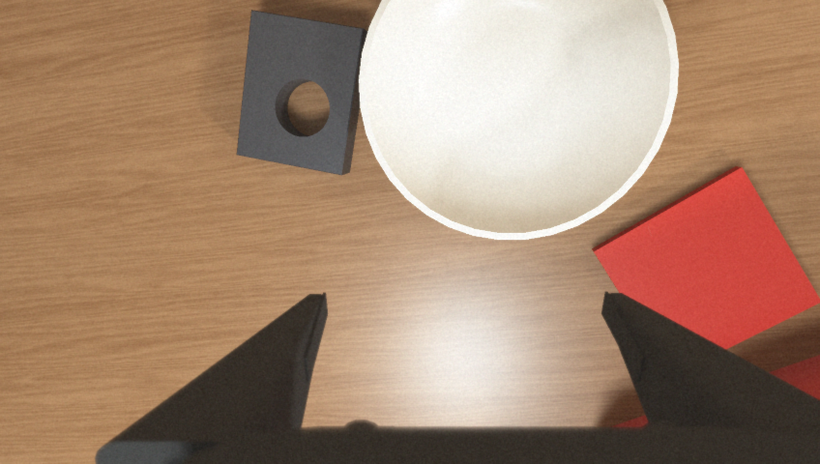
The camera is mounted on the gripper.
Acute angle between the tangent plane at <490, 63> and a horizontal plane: 0 deg
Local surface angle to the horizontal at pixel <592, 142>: 37 deg
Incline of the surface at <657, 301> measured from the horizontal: 0 deg
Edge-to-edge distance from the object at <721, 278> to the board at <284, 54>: 126 mm
